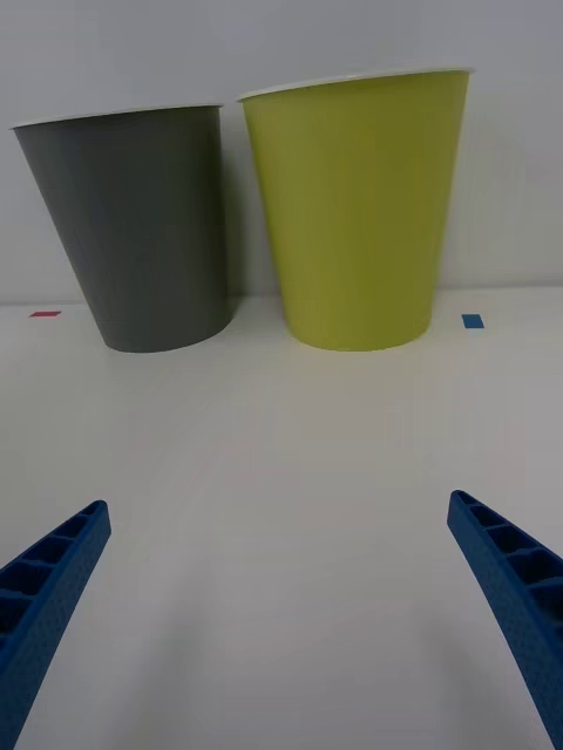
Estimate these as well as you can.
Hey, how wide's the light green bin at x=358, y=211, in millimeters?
approx. 171 millimeters
